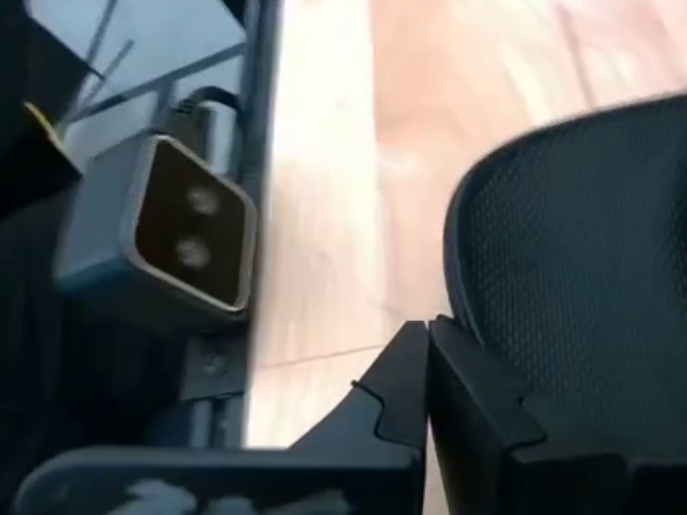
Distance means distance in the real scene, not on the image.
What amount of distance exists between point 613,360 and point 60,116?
2.104m

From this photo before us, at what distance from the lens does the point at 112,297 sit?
13.3cm

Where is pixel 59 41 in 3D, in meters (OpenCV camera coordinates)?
(-1.048, -0.798, 1.940)

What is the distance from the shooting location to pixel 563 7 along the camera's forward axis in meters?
0.162

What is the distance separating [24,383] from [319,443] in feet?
1.450

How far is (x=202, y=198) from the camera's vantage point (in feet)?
0.495

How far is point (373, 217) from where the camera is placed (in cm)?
15.9

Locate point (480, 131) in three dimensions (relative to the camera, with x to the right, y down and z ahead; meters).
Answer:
(0.042, -0.039, 0.155)

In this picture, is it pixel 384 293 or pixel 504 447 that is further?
pixel 384 293

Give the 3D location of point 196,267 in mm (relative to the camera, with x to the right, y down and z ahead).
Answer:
(-40, 3, 142)

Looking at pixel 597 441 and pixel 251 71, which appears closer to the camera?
pixel 597 441

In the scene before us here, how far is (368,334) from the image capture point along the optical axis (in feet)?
0.465

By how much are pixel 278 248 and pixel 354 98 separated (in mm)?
63

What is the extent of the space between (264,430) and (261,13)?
19.2 centimetres

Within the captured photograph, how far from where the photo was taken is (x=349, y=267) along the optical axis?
154 mm

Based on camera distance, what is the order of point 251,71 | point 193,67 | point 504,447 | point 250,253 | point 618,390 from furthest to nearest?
point 193,67
point 251,71
point 250,253
point 618,390
point 504,447

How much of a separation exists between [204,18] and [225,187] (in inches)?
77.47

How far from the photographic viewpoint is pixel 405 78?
7.08 inches

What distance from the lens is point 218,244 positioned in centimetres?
15.2

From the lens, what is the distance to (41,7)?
100.71 inches

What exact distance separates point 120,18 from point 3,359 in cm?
217.8

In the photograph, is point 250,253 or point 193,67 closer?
point 250,253

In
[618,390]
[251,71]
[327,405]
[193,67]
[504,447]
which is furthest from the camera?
[193,67]
